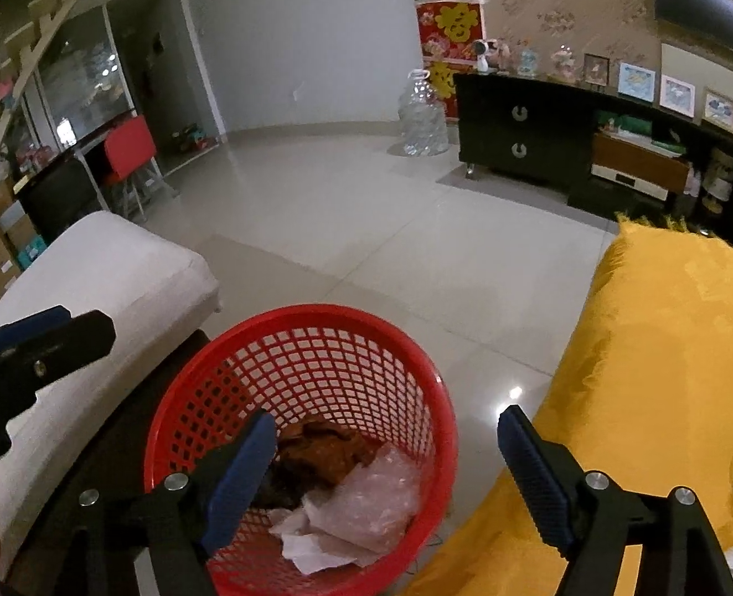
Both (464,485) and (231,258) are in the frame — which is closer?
(464,485)

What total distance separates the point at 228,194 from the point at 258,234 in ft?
2.124

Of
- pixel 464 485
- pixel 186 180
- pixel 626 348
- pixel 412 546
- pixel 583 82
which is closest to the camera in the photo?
pixel 412 546

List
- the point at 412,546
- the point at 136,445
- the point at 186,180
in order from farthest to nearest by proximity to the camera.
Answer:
the point at 186,180
the point at 136,445
the point at 412,546

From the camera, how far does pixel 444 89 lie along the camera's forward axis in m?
1.440

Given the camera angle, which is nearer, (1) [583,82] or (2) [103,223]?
(2) [103,223]

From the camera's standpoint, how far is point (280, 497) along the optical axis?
0.246 metres

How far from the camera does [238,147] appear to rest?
2.595 m

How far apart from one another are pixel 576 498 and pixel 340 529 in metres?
0.208

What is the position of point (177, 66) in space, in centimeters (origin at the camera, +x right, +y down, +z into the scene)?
(-209.2, -256.9, 267.5)

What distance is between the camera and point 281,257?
109.1cm

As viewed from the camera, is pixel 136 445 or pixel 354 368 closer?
pixel 354 368

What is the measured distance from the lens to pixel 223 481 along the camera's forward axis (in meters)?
0.072

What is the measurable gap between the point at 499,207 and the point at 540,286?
1.323 feet

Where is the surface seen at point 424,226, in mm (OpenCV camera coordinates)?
(181, -229, 1059)

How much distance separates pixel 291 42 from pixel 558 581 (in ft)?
8.612

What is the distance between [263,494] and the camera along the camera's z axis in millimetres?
242

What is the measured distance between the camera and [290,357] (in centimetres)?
27.3

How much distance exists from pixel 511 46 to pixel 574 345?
1203mm

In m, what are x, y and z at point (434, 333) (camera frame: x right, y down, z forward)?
(0.149, 0.076, 0.734)

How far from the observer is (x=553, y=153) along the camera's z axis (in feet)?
3.132

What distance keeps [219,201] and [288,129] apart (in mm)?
1068

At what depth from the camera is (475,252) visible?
91.2 cm
